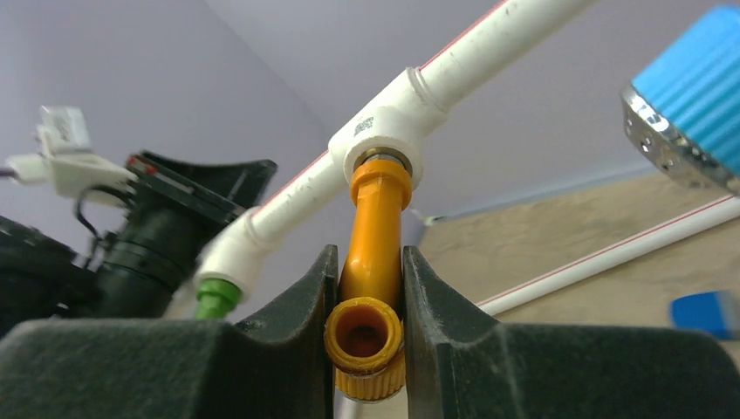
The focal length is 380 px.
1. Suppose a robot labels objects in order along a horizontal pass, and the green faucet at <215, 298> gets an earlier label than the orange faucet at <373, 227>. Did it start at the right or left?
left
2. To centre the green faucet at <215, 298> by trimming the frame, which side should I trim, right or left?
right
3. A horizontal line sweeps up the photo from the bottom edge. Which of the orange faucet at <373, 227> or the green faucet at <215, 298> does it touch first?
the green faucet
